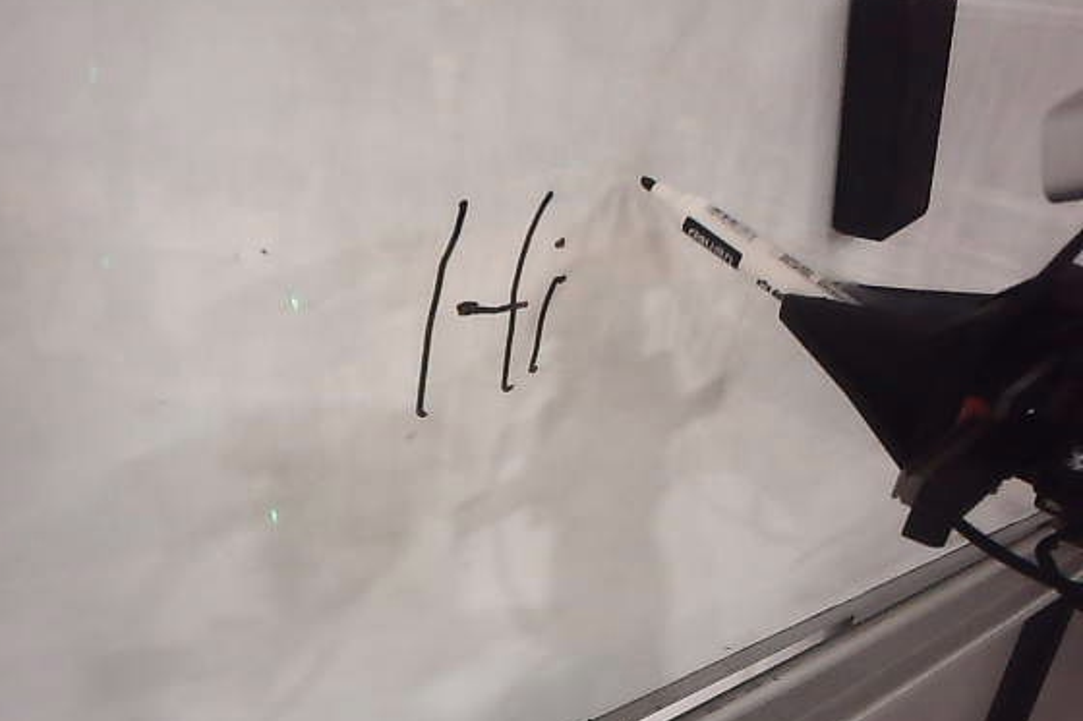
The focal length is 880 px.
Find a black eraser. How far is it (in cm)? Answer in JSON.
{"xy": [900, 28], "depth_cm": 39.6}
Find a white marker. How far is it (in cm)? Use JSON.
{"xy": [706, 225], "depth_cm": 34.2}
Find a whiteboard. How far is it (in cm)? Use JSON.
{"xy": [175, 555], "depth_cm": 30.8}
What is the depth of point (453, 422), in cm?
36.3
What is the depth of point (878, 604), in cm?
74.6
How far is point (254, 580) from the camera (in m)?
0.333
